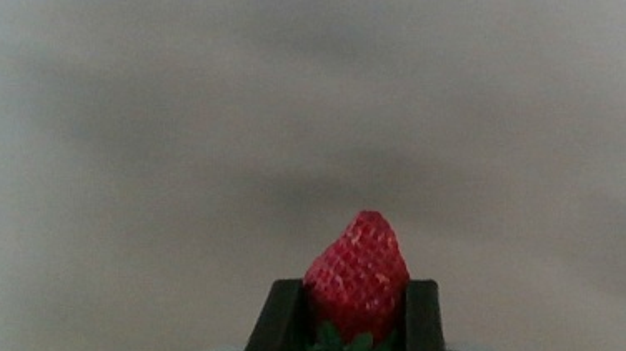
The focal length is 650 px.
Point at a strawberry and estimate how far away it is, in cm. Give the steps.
Location: (353, 285)
Endpoints: (305, 291), (403, 291)
Size in pixels = 403 - 305 = 98 px
Actual size ~ 2.4 cm
Distance = focal length * actual size / size in pixels = 650 * 2.4 / 98 = 15.9 cm
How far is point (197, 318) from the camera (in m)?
0.317
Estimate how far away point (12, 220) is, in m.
0.352
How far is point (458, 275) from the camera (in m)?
0.271
